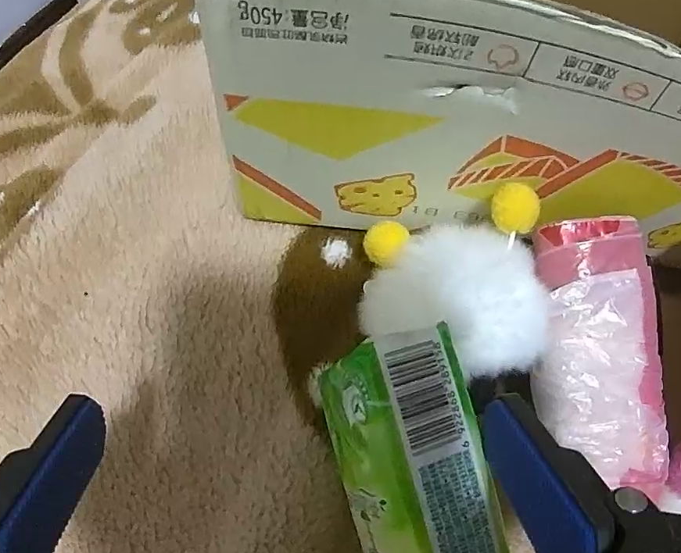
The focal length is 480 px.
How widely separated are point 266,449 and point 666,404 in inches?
6.35

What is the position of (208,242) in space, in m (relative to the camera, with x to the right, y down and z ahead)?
(-0.051, -0.013, 0.181)

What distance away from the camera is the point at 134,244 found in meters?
0.178

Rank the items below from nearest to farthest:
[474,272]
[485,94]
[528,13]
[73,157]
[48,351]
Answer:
[528,13] → [485,94] → [474,272] → [48,351] → [73,157]

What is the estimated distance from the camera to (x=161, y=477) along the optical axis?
0.472 feet

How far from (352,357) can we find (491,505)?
51 mm

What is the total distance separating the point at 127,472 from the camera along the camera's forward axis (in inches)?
5.63

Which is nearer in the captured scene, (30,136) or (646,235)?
(646,235)

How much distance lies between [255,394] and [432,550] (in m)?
0.084

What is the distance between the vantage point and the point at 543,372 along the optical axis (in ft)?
0.458

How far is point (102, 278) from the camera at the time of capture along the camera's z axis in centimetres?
17.1

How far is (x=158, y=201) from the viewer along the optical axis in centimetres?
18.6

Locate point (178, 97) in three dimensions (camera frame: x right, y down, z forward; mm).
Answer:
(-79, -89, 217)

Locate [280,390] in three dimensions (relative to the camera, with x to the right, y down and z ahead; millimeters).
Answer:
(-20, 39, 161)

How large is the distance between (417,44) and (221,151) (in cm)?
12.1

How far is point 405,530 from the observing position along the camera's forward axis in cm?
10.1

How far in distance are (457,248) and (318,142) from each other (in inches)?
2.04

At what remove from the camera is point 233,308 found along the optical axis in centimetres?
17.1

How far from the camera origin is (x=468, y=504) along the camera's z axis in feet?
0.333

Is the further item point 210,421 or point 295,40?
point 210,421

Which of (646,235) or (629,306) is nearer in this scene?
(629,306)

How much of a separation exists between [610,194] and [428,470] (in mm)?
109

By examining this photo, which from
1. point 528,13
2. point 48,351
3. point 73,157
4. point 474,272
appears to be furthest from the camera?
point 73,157
